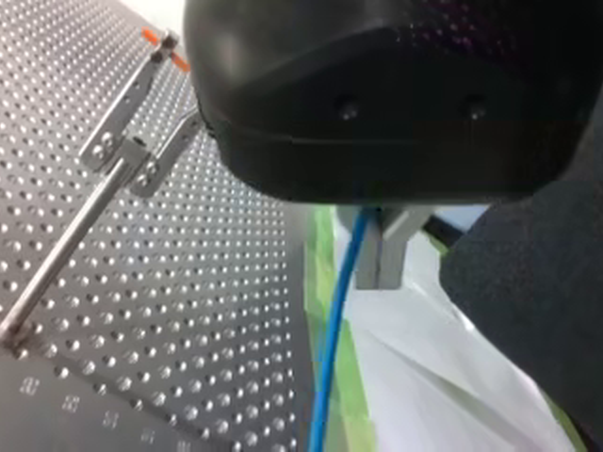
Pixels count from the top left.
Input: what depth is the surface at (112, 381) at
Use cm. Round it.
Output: 30
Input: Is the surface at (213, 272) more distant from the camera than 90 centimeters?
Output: No.
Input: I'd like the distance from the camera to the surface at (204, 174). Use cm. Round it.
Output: 56
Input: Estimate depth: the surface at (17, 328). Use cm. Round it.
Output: 28
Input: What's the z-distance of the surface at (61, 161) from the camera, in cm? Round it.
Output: 42
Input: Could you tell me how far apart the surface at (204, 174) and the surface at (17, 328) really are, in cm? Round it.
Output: 30
